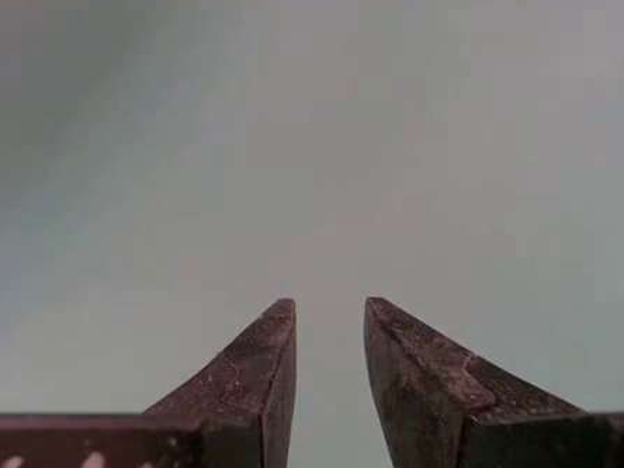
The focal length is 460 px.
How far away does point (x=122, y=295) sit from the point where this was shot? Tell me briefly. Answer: Relative to the camera, point (x=122, y=295) sits at a depth of 0.267 metres.
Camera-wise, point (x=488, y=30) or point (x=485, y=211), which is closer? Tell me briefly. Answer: Between point (x=488, y=30) and point (x=485, y=211), the one closer to the camera is point (x=485, y=211).
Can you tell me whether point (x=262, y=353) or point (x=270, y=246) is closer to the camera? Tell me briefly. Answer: Of point (x=270, y=246) and point (x=262, y=353), the one nearer the lens is point (x=262, y=353).
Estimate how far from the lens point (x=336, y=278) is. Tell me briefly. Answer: The camera is separated from point (x=336, y=278) by 0.286 metres.
